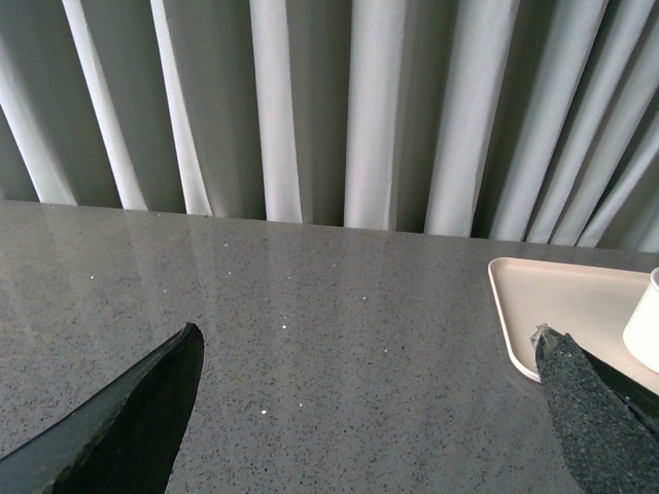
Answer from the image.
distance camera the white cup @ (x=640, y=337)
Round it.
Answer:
The white cup @ (x=640, y=337) appears at a camera distance of 16 inches.
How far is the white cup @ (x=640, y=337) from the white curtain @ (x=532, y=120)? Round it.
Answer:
In the real scene, the white cup @ (x=640, y=337) and the white curtain @ (x=532, y=120) are separated by 12 inches, point to point.
